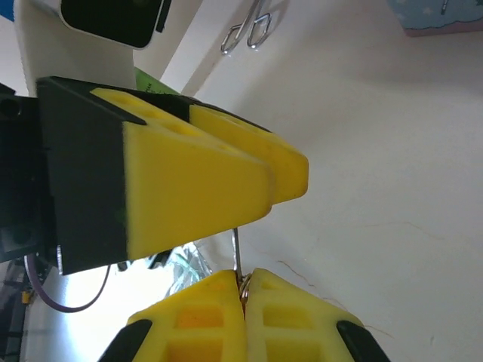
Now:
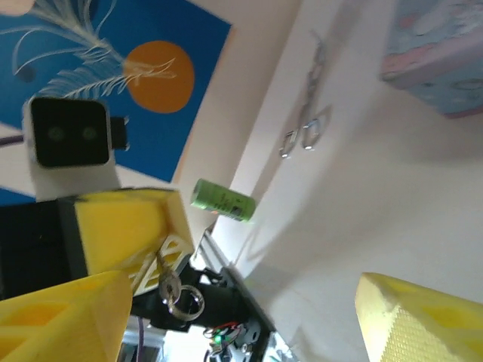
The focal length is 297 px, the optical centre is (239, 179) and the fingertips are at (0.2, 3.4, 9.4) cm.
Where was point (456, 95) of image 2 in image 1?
[428, 4]
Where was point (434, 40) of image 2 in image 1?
out of view
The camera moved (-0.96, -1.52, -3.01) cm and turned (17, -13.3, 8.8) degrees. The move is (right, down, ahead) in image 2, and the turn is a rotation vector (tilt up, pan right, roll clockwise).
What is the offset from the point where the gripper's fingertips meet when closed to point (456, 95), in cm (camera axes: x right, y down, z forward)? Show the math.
Match in image 1: (428, 4)
Lens distortion: small
With the camera's turn undone = (428, 4) rotated by (-17, 13.3, -8.8) degrees = (479, 57)
Shift in y = 57 - 95 = -38 px
Pixels from centre = 57 - 179 = -122 px
Depth = (focal length * move down - pixels from centre * move ahead) / shift = (297 * (-1.52) - (-122) * (-3.01)) / (-38) = (-451.44 - 367.22) / (-38) = -818.66 / (-38) = 21.5 cm
Right of the camera: about 16.0 cm
Down from the camera: about -6.2 cm
From the fingertips = (right, down, depth) - fingertips = (16.0, -6.2, 21.5) - (0.2, 3.4, 9.4) = (15.8, -9.6, 12.1) cm
Would closing now pinch that exact spot? no
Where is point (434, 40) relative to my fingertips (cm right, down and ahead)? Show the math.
Match in image 1: out of view, so can't triangulate
Depth by eye: about 18.9 cm
Right of the camera: about 12.6 cm
Down from the camera: about -9.0 cm
From the fingertips = (right, down, depth) - fingertips = (12.6, -9.0, 18.9) - (0.2, 3.4, 9.4) = (12.4, -12.4, 9.5) cm
Would closing now pinch that exact spot? no
